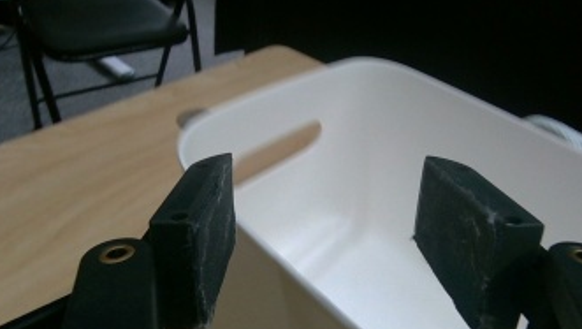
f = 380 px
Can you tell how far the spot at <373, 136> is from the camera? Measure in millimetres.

298 mm.

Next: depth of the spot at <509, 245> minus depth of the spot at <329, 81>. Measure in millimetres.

-191 mm.

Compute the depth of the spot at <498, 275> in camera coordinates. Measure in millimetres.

74 mm.

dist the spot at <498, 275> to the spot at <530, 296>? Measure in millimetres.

7 mm.

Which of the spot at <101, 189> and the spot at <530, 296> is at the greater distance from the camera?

The spot at <101, 189>.

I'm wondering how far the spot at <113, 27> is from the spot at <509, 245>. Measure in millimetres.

1072 mm.

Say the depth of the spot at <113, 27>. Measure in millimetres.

959 mm.

